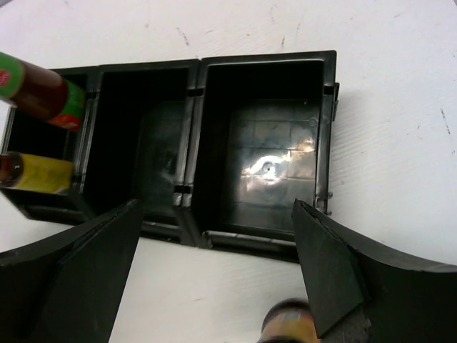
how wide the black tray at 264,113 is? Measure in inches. 5in
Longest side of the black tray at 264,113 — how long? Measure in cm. 18cm
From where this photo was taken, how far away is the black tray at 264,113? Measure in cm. 31cm
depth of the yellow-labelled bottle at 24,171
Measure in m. 0.28m
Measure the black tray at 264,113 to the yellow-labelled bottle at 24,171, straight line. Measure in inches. 10in
